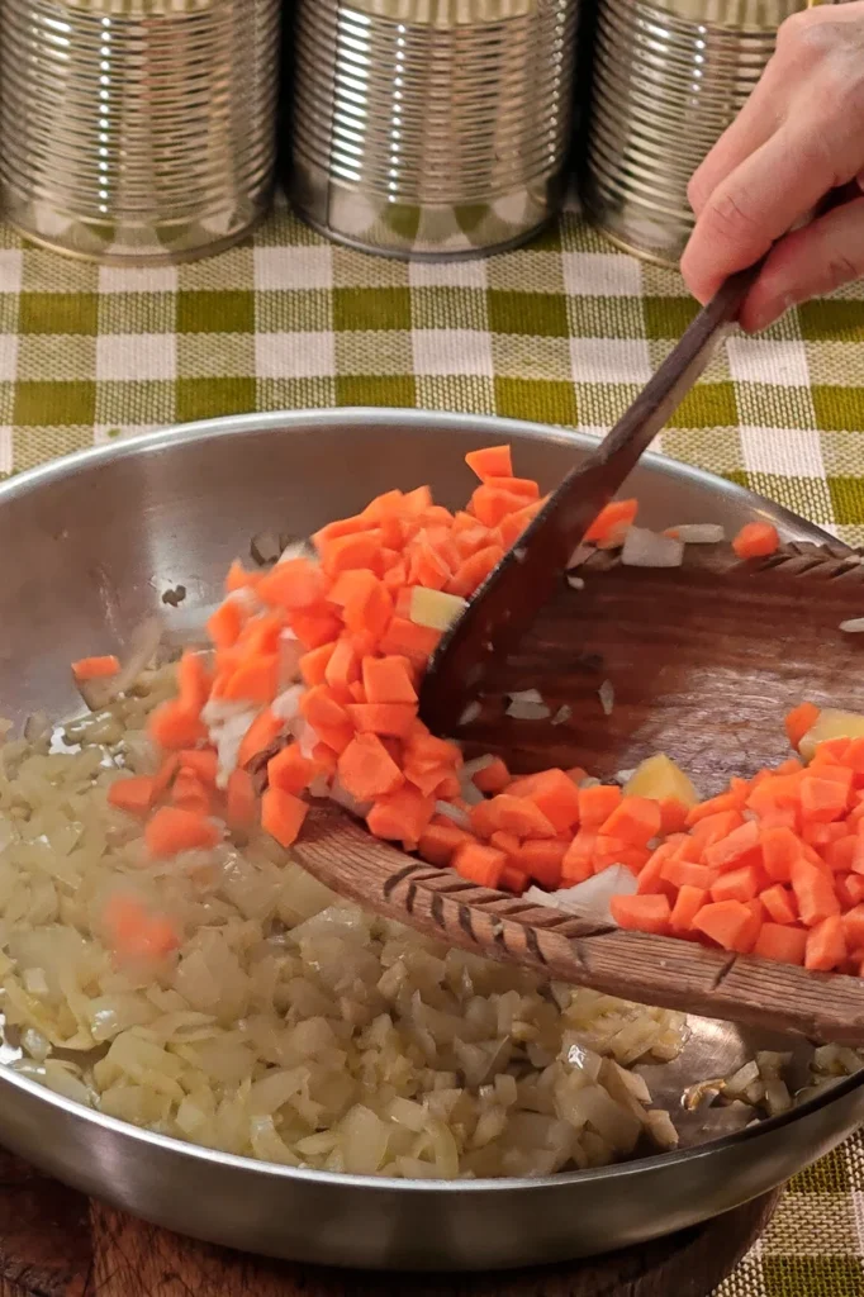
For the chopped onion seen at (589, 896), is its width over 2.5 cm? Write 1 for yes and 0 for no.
0
